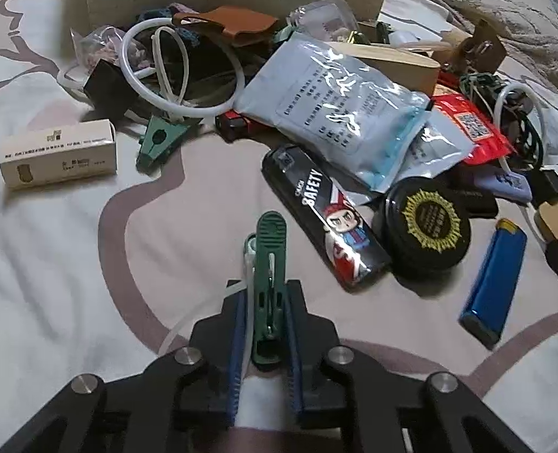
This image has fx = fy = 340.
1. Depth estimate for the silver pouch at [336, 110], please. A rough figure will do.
About 0.17 metres.
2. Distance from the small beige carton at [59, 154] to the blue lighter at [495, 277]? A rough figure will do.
About 0.21 metres.
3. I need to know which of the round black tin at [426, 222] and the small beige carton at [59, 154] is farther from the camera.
The round black tin.
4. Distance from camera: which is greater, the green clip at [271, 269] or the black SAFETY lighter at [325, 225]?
The black SAFETY lighter.
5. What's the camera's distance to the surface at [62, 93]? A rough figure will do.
About 0.17 metres.
